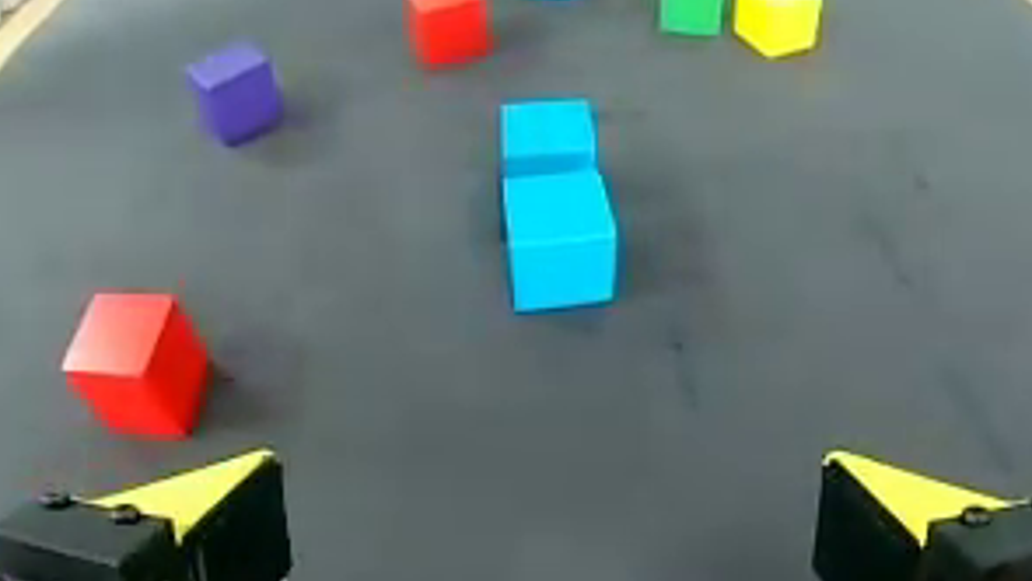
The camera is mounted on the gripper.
How wide should I open the fingers to get around the light-blue cube at <561, 222>, in inches?
1.2 in.

From the camera, how far is the green cube at <690, 1>, in inches?
13.8 in.

